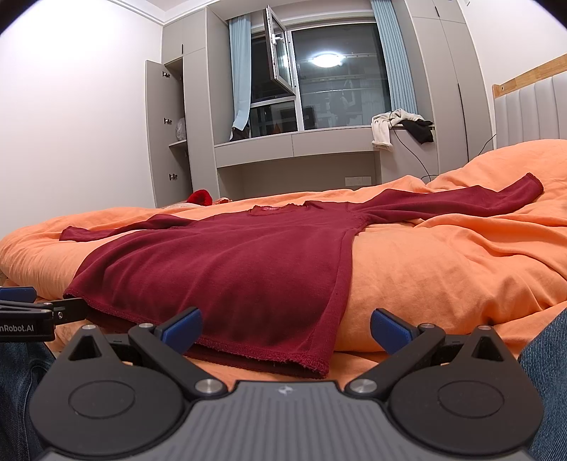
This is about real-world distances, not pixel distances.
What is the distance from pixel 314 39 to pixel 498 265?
3.17m

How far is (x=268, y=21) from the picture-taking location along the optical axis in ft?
5.70

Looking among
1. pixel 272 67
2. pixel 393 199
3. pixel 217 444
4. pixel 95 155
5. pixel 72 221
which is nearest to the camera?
pixel 217 444

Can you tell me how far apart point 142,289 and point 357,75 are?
3031mm

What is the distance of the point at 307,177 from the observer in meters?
2.50

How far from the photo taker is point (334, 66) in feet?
7.86

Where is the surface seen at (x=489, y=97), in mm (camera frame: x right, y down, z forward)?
(1648, -1224, 1385)

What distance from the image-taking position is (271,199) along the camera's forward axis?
2.752 ft

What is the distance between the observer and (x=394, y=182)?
31.10 inches

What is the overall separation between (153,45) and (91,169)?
59.27 inches

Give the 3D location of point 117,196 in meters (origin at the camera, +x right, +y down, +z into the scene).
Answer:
(-1.347, -0.412, 1.753)

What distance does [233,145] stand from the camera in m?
2.09

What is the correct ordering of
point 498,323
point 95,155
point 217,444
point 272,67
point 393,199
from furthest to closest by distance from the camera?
point 272,67 → point 95,155 → point 393,199 → point 498,323 → point 217,444

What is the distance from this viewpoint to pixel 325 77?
2457mm

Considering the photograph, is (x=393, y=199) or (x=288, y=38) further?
(x=288, y=38)

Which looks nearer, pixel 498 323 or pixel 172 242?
pixel 498 323

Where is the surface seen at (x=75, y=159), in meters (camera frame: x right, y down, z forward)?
(-1.479, -0.616, 1.314)

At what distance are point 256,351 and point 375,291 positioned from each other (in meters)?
0.13

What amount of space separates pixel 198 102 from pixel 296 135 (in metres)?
0.98

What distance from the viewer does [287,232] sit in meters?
0.35

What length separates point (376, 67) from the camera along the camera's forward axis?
2.31 meters

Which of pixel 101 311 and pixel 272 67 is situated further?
pixel 272 67

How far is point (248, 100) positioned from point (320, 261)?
8.232 ft
